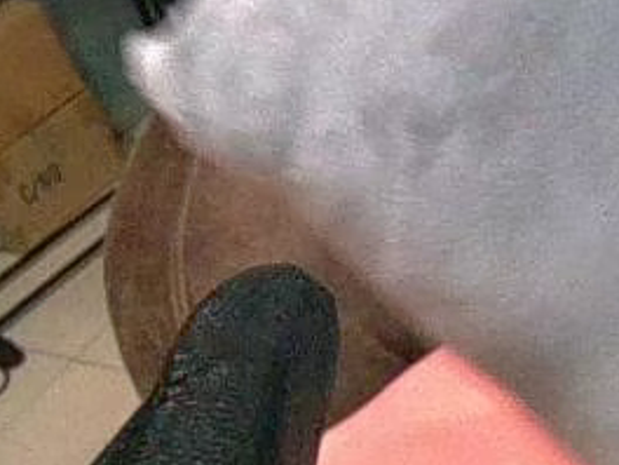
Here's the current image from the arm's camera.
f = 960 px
- How far off is the spot at pixel 160,278 from whoever took this picture, in mm? Reply in plain English.
- The spot at pixel 160,278 lies at roughly 655mm from the camera.
- The spot at pixel 467,257 — depth, in mm? Reply in plain English.
- Measured from the camera, the spot at pixel 467,257 is 205mm away.
- Straight-line distance, the spot at pixel 160,278 to the spot at pixel 467,257, in mm? Reply in plain English.
- The distance of the spot at pixel 160,278 from the spot at pixel 467,257 is about 469mm.
- Camera-to-spot at pixel 538,34 range, in mm? Reply in plain English.
- The distance between the lens and the spot at pixel 538,34 is 194mm.
- how far away is the spot at pixel 420,374 from the camera in this shot
I need it in mm. Reply in plain English.
- The distance between the lens and the spot at pixel 420,374 is 576mm.
- Estimate depth: the spot at pixel 348,428. I need it in mm. Reply in plain English.
- The distance between the lens and the spot at pixel 348,428 is 563mm.
